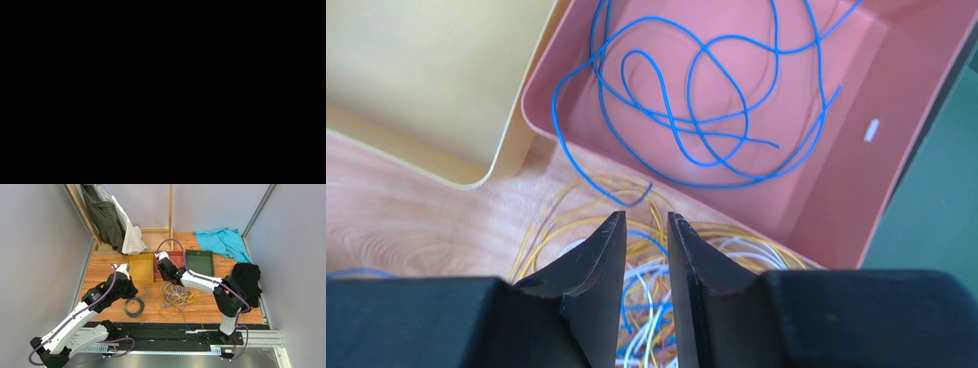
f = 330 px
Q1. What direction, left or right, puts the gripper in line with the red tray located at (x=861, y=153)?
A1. right

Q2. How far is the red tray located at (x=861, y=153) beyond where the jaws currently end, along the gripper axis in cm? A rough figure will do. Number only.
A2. 6

